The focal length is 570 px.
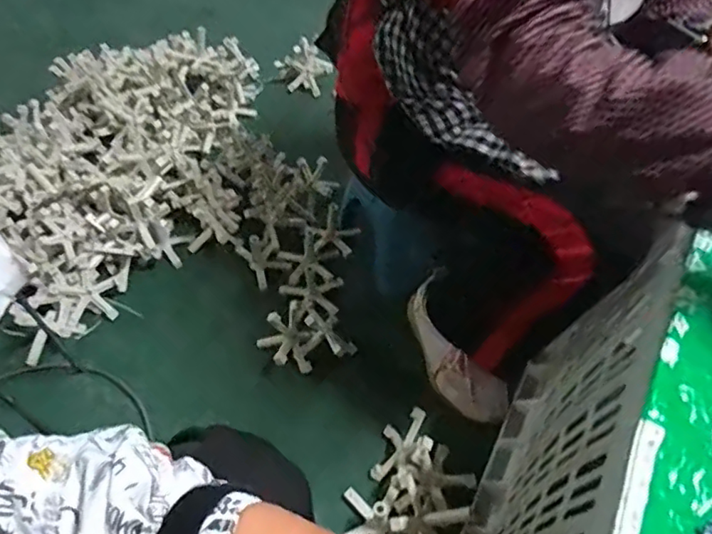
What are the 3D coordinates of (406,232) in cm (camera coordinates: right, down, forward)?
(8.2, -5.6, 91.9)

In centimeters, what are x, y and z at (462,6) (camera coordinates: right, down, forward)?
(8.4, -20.6, 45.1)

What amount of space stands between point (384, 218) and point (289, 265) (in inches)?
7.23

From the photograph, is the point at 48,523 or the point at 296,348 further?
the point at 296,348

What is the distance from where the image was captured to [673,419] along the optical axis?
40.4 cm

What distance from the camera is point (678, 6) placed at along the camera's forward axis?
2.201 ft

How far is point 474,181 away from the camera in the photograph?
0.635 meters

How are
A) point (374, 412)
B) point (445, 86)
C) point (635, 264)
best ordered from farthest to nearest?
point (374, 412)
point (445, 86)
point (635, 264)

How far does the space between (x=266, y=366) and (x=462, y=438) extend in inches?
12.37

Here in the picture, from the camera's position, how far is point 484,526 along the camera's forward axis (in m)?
0.723

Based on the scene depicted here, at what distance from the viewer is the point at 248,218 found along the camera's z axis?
1.011m

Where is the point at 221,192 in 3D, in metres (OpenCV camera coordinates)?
(-0.247, -0.136, 1.034)

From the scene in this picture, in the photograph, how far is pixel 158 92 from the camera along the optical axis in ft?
3.914

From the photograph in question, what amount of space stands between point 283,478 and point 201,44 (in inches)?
43.79

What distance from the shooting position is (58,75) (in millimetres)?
1159

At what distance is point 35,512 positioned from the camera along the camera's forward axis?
0.920ft

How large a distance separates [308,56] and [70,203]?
0.627 metres

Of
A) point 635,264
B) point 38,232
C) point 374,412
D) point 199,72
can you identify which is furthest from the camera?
point 199,72

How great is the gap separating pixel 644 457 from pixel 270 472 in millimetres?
253

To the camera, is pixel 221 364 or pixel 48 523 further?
pixel 221 364

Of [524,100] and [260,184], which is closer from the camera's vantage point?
[524,100]

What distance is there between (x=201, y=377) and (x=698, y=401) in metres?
0.683

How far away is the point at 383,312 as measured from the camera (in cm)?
89.5
